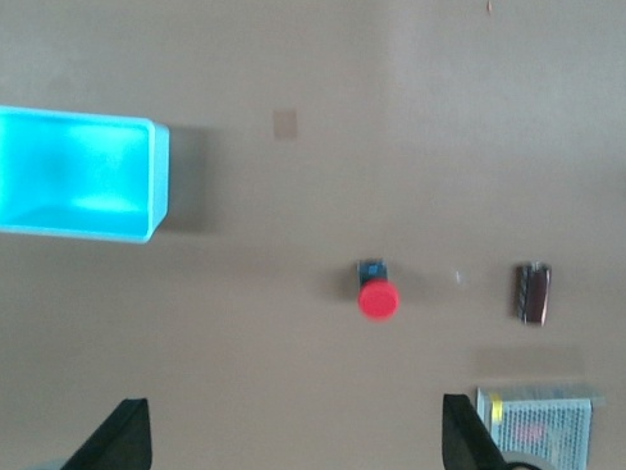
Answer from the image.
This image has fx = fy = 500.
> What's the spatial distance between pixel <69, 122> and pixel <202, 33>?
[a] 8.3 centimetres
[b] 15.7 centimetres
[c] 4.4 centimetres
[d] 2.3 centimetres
[b] 15.7 centimetres
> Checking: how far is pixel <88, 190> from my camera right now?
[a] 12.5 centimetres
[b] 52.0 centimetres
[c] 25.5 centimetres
[b] 52.0 centimetres
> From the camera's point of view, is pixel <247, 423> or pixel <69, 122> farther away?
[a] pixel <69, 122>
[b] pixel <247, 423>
[b] pixel <247, 423>
